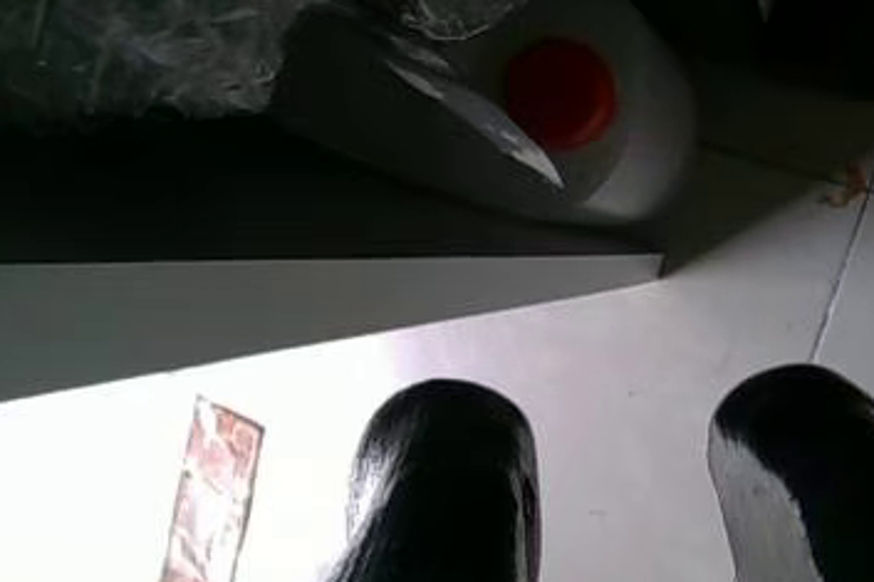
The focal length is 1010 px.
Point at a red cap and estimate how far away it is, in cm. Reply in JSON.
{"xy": [550, 95], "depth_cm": 39.5}
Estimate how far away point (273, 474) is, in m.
0.734
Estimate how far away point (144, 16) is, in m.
0.104
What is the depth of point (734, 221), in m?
0.623
